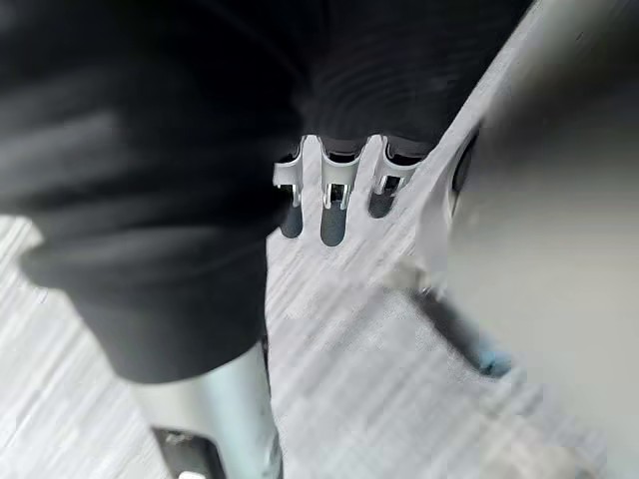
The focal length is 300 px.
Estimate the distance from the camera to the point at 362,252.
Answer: 24 in
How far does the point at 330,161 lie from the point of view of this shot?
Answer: 5 in
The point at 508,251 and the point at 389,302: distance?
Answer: 16 in
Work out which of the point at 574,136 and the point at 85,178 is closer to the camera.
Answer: the point at 85,178
